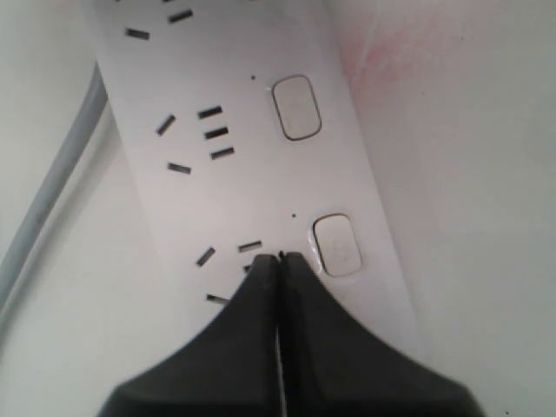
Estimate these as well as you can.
spatial distance point [147, 403] to the power strip at pixel [234, 69] (meters)	0.086
point [313, 356] to point [395, 187] dist (meters)	0.082
deeper object, point [311, 71] vs point [44, 352]	point [44, 352]
viewer distance to the power strip at pixel [234, 69] (meters)	0.115
distance camera to point [395, 187] (meters)	0.137
